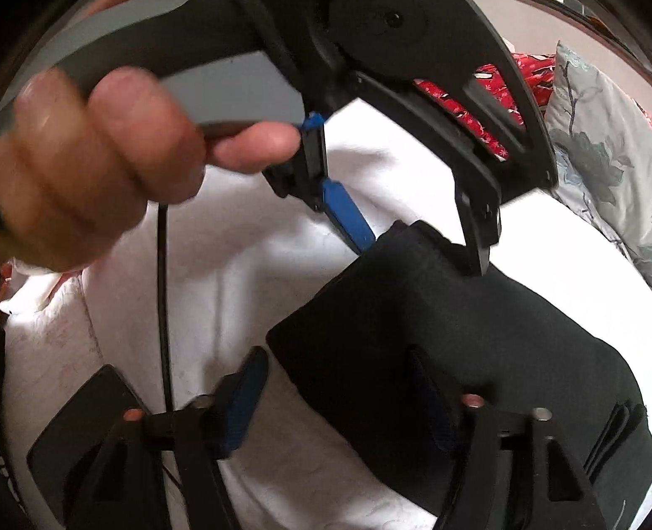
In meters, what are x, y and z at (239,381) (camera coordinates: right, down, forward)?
(-0.031, 0.040, 0.079)

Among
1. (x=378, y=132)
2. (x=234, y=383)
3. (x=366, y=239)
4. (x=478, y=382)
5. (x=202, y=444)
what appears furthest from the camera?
(x=378, y=132)

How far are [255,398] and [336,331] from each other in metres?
0.052

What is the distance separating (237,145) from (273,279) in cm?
8.7

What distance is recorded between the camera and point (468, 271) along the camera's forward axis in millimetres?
132

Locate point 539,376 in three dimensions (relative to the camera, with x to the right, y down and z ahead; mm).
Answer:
(119, 60, 95)

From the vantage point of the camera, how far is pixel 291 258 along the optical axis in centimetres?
14.7

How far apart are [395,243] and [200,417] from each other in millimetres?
128

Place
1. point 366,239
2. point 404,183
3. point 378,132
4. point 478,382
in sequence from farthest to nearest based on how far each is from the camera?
point 378,132 → point 404,183 → point 366,239 → point 478,382

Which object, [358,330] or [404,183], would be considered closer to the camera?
[358,330]

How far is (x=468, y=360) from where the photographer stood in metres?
0.107

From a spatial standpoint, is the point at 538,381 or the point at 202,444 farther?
the point at 538,381

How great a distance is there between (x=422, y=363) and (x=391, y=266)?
2.33 inches

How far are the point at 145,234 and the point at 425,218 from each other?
0.778 feet

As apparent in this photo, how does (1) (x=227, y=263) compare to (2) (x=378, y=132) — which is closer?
(1) (x=227, y=263)

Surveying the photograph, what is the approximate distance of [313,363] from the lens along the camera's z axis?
0.115m

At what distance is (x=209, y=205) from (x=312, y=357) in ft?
0.470

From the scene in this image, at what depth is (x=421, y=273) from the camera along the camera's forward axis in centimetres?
13.2

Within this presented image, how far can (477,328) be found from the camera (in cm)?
11.5

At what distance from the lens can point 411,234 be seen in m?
0.147

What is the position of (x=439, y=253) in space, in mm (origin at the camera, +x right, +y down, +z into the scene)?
(66, -8, 139)

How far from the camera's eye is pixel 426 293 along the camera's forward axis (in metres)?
0.126

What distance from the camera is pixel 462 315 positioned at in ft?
0.391
